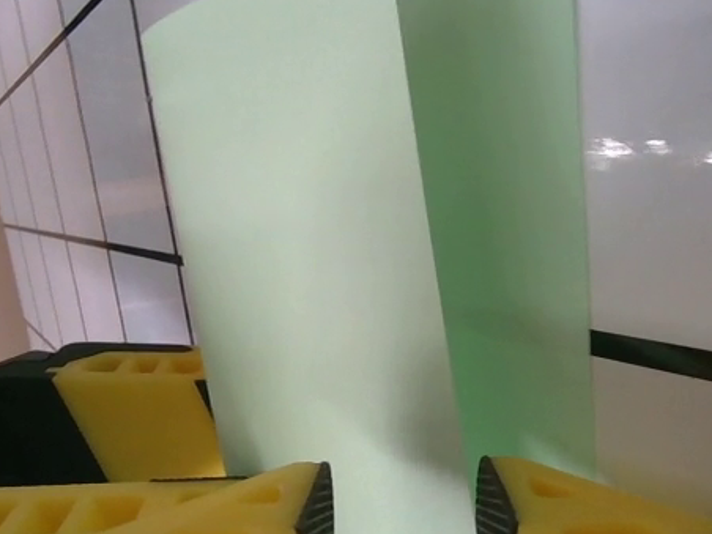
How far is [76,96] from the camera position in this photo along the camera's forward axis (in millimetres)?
299

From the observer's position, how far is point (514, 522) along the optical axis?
7.2cm

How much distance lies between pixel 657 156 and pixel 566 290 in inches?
0.94

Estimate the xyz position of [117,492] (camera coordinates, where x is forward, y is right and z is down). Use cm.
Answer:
(12.1, -4.5, 4.3)

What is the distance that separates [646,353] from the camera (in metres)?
0.081

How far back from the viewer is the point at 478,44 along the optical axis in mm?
94

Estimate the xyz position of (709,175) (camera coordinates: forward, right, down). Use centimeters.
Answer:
(7.0, 4.1, -1.1)

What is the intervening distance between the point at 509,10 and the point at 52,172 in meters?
0.358

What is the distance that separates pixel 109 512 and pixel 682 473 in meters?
0.099

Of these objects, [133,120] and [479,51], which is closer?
[479,51]

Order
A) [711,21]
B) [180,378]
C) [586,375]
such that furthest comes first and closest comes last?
[180,378] > [586,375] > [711,21]

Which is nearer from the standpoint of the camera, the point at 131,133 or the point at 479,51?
the point at 479,51

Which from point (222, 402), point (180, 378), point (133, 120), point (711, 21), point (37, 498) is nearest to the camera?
point (711, 21)

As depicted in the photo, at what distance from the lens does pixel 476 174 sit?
0.100 meters

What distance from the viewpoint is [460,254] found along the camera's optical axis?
0.107 m

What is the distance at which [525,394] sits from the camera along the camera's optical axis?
10.1 cm

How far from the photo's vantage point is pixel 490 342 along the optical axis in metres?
0.105

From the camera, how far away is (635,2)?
0.238 ft

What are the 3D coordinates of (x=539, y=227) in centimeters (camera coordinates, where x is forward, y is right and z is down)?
(9.2, 2.8, -0.6)

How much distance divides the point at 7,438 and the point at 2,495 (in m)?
0.059

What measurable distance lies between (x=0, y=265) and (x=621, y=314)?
28.18 inches

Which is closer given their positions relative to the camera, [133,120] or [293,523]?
[293,523]

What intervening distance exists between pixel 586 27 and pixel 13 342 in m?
0.731
